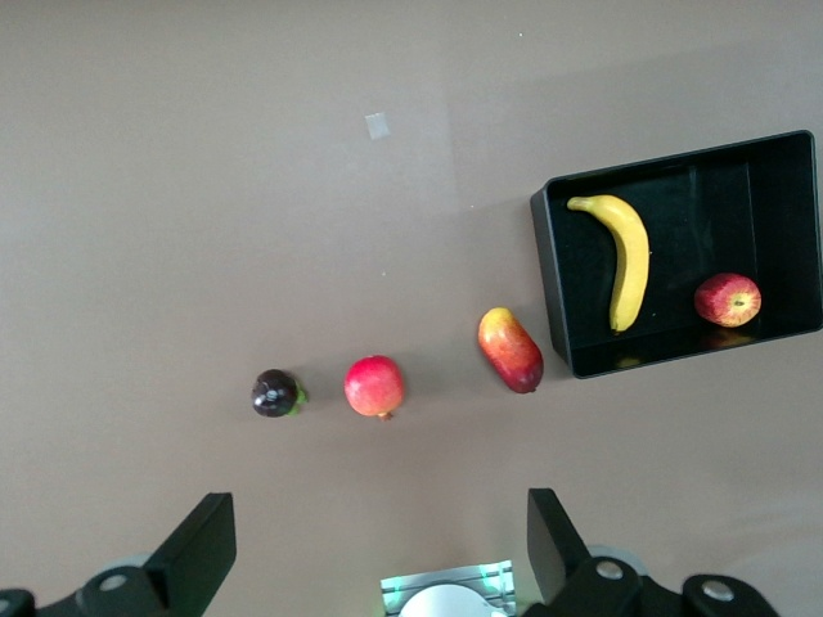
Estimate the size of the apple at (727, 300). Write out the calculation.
Real size: about 7.1 cm
Opposite edges: (717, 324), (739, 273)
Apparent size = sqrt((739 - 717)^2 + (324 - 273)^2) = 56 px
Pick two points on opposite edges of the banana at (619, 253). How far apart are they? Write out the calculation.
Real size: about 15.7 cm
Opposite edges: (598, 196), (640, 310)
Apparent size = sqrt((640 - 598)^2 + (310 - 196)^2) = 121 px
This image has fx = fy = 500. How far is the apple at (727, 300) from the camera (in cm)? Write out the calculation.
Depth = focal length * real size / apparent size = 500 * 7.1 / 56 = 63.4 cm
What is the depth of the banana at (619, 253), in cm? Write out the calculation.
Depth = focal length * real size / apparent size = 500 * 15.7 / 121 = 64.9 cm
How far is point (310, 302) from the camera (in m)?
0.672
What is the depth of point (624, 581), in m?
0.100
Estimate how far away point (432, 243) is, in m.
0.667
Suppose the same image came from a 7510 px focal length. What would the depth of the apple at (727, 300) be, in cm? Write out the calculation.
Depth = focal length * real size / apparent size = 7510 * 7.1 / 56 = 952.2 cm
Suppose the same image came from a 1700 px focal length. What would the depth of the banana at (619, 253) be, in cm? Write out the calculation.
Depth = focal length * real size / apparent size = 1700 * 15.7 / 121 = 220.6 cm
